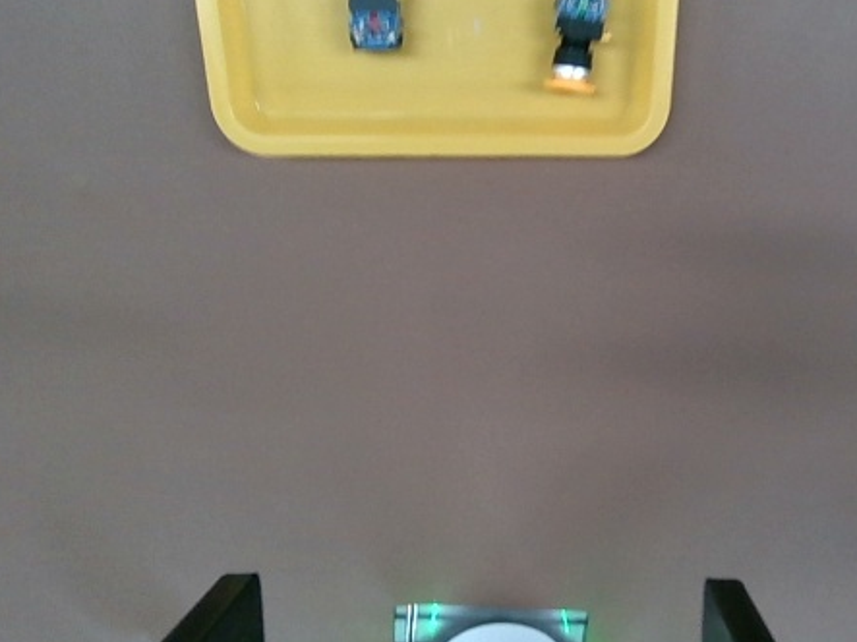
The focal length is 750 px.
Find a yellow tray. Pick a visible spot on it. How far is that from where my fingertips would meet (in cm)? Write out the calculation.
Where the fingertips would meet: at (491, 594), depth ≈ 16.4 cm
Yellow tray: at (478, 89), depth ≈ 57.1 cm
Ahead = object depth - fingertip depth = 57.1 - 16.4 = 40.7 cm
Right of the fingertips ≈ -3.7 cm
Down from the fingertips ≈ -23.7 cm
Distance = √(ahead² + right² + down²) = √(40.7² + (-3.7)² + (-23.7)²) = 47.2 cm
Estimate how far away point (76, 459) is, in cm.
66.9
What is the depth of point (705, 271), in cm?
63.9
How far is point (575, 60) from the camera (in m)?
0.54
